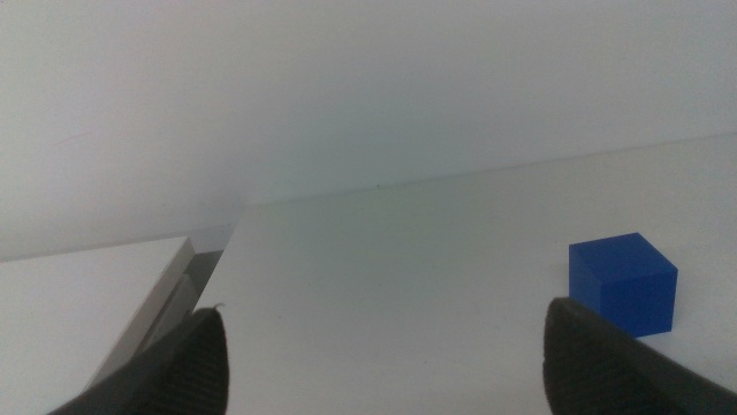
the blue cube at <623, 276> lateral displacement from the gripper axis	Right: 159 mm
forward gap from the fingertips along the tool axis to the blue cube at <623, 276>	193 mm
